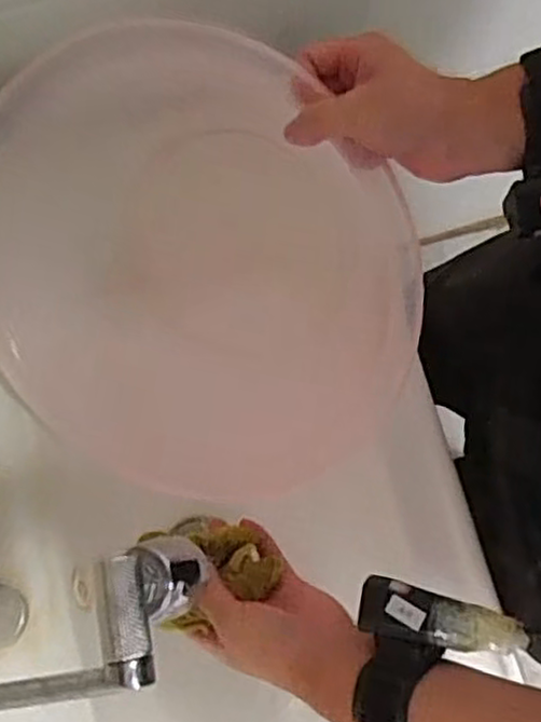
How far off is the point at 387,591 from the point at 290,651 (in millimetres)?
81

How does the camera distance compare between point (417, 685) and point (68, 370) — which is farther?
point (68, 370)

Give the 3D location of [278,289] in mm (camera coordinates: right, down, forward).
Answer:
(8, -65, 694)

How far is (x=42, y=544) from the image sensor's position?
0.685m

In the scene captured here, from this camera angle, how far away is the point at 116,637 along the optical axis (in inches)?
16.58

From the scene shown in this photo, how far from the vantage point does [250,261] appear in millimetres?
687

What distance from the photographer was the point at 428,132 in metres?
0.455

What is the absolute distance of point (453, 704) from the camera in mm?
445

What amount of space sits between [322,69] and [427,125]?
87 mm

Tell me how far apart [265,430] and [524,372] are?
0.931 feet

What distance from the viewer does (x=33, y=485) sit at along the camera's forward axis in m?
0.679

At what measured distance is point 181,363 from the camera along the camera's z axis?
0.705 m

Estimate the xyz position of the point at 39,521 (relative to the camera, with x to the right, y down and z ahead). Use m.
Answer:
(-0.202, 0.141, 0.682)

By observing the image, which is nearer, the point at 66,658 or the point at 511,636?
the point at 511,636

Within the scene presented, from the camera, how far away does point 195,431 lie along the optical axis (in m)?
0.700

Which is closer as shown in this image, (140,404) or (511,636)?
(511,636)

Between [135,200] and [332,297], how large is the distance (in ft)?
0.628

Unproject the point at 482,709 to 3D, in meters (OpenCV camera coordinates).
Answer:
(0.123, 0.202, 0.436)

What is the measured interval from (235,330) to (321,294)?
8.7cm

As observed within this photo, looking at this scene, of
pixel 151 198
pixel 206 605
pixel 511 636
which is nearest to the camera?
pixel 511 636

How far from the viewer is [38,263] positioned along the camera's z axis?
2.184 feet

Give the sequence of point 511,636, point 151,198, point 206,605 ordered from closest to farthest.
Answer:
point 511,636
point 206,605
point 151,198

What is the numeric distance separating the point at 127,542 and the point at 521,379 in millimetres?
387
